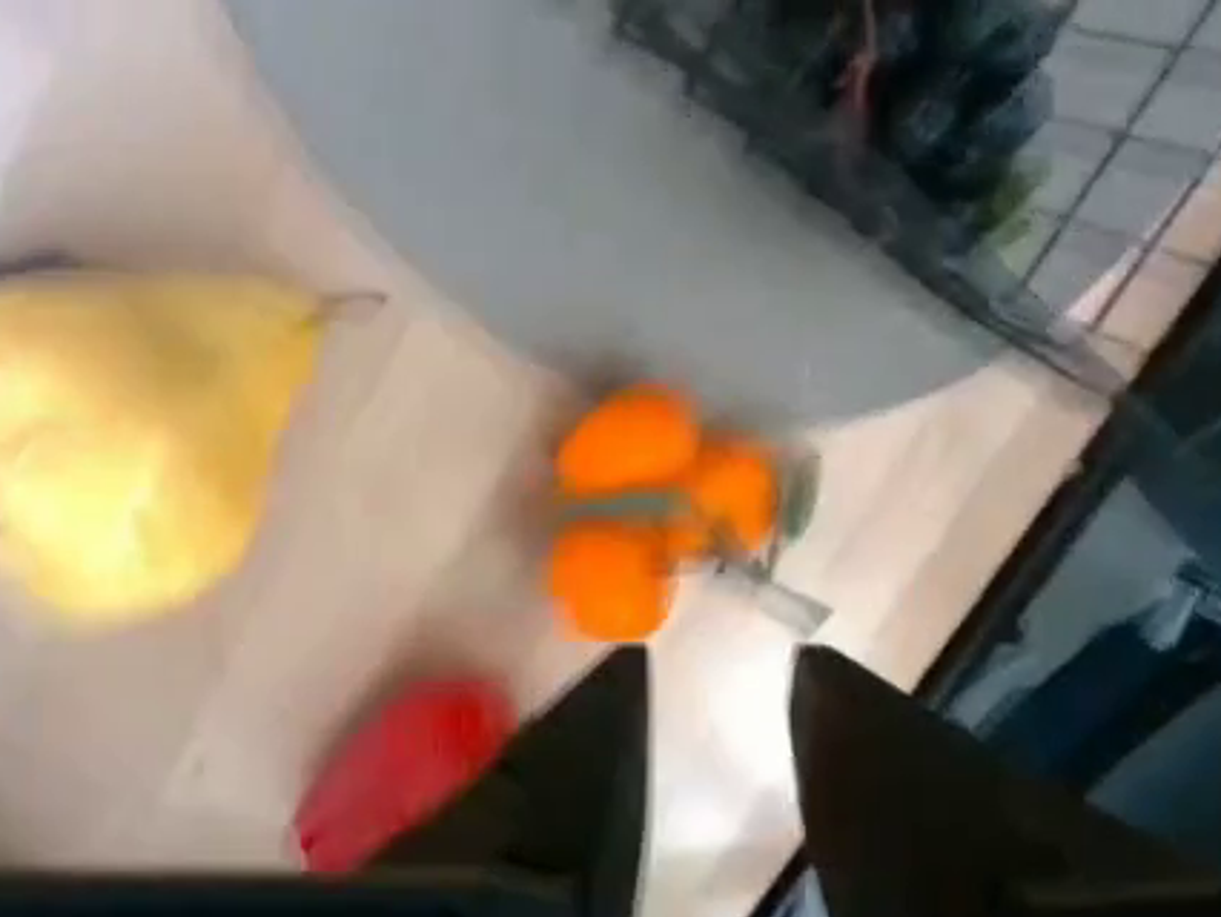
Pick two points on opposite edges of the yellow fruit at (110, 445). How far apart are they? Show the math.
Physical span ≈ 7.5 cm
Opposite edges: (104, 621), (117, 274)
Span in pixels = √((117 - 104)² + (621 - 274)²) = 347 px
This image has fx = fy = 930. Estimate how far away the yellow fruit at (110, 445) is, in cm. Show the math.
Distance = focal length × physical span / span in pixels = 930 × 7.5 / 347 = 20.1 cm
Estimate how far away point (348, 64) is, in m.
0.226
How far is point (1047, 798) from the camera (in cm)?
6.9
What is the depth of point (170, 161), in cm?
22.0
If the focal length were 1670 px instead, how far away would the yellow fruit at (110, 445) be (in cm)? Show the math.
Distance = focal length × physical span / span in pixels = 1670 × 7.5 / 347 = 36.1 cm
